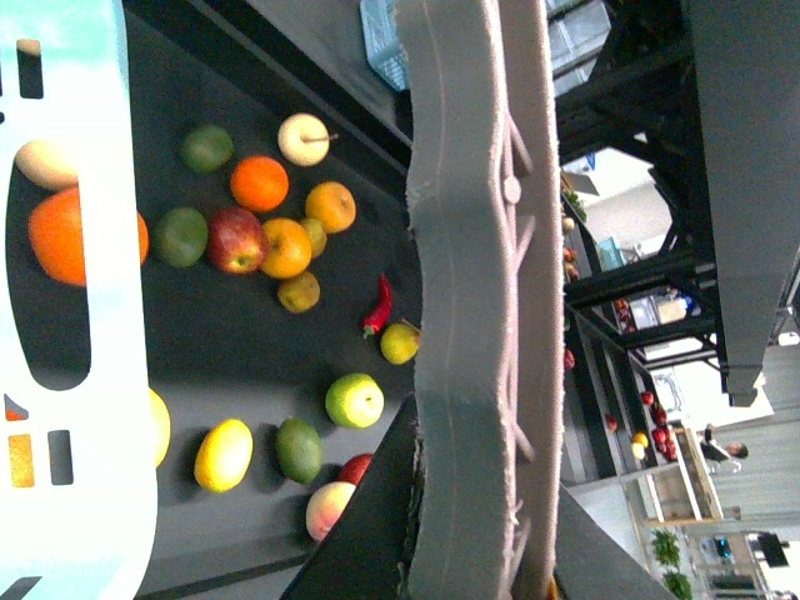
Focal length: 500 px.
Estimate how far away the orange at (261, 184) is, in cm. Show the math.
True span ≈ 7.7 cm
Opposite edges: (230, 184), (288, 184)
Span in the image = 288 − 230 = 58 px
Distance = focal length × true span ÷ span in the image = 500 × 7.7 ÷ 58 = 66.4 cm
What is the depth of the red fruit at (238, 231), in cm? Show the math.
True span ≈ 8.3 cm
Opposite edges: (234, 273), (241, 207)
Span in the image = √((241 − 234)² + (273 − 207)²) = 66 px
Distance = focal length × true span ÷ span in the image = 500 × 8.3 ÷ 66 = 62.9 cm
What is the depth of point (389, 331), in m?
0.886
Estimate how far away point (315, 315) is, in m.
0.765
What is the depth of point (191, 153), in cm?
62.1
